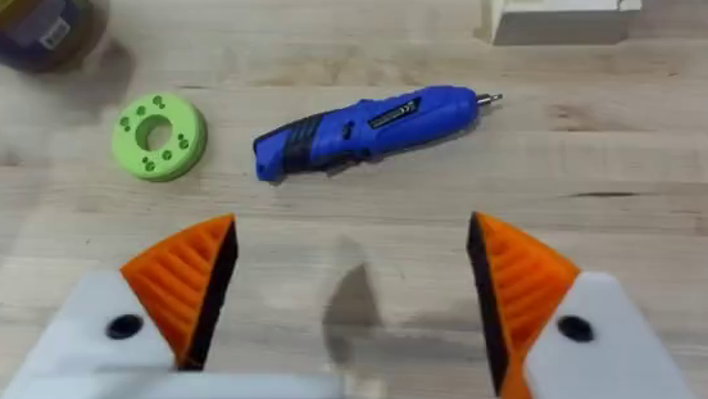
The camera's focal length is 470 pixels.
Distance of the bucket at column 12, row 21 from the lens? 0.419 metres
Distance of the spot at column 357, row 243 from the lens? 0.422 metres
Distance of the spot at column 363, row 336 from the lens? 0.402 metres
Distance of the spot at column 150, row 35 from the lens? 0.498 metres
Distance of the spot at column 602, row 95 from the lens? 0.433 metres
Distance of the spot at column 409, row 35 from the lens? 0.467 metres
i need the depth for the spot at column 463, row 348 0.392 metres
